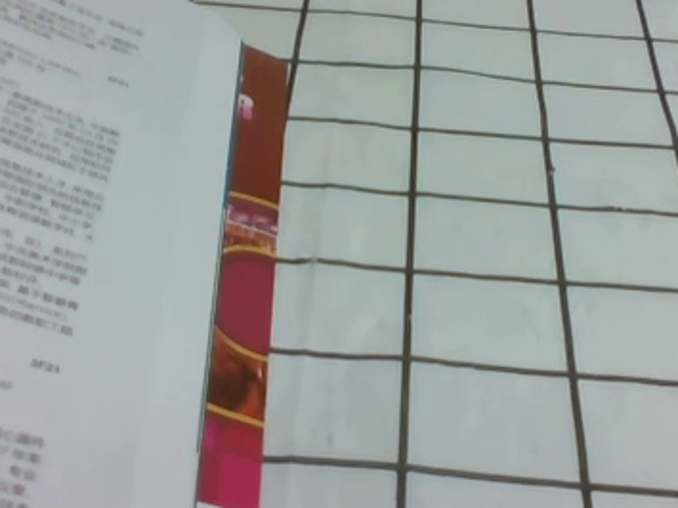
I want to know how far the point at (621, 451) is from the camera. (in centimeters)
30.7
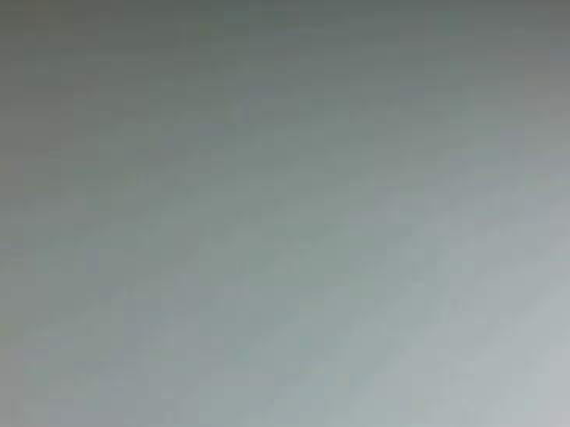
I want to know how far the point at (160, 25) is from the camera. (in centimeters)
53.9
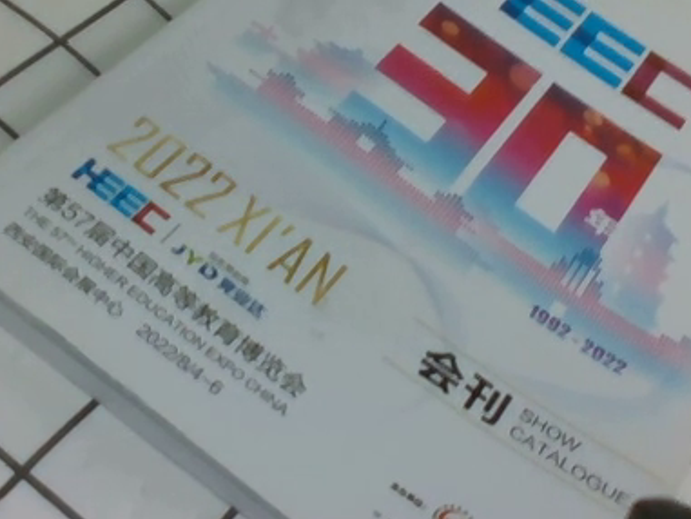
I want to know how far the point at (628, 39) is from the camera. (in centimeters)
43.6
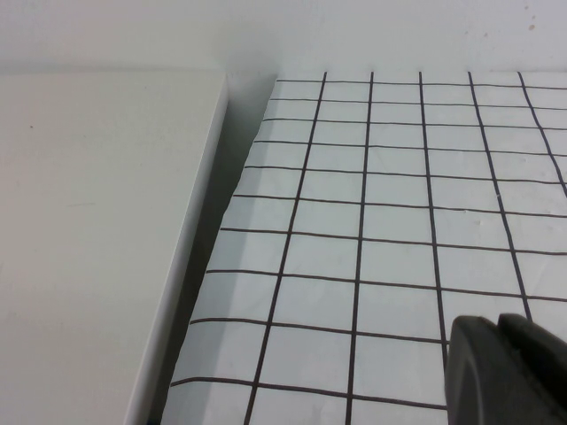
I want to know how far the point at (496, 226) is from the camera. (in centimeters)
37.1
